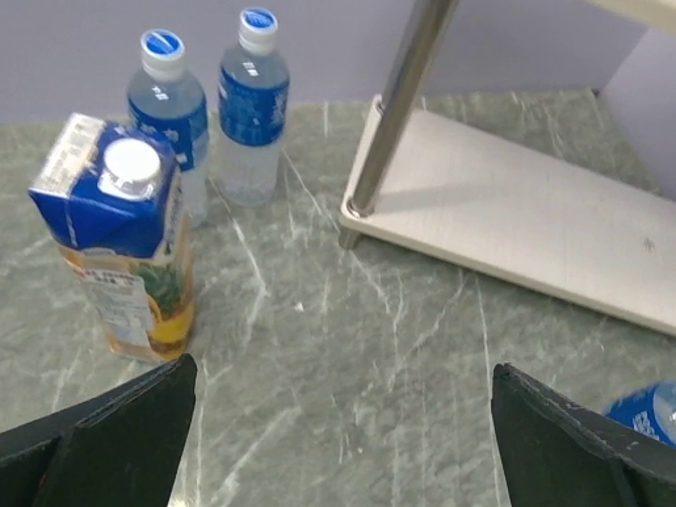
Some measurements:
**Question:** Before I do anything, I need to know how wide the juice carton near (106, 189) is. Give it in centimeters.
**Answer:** Maybe 8.2cm.

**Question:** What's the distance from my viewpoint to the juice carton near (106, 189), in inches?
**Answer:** 11.2in, roughly.

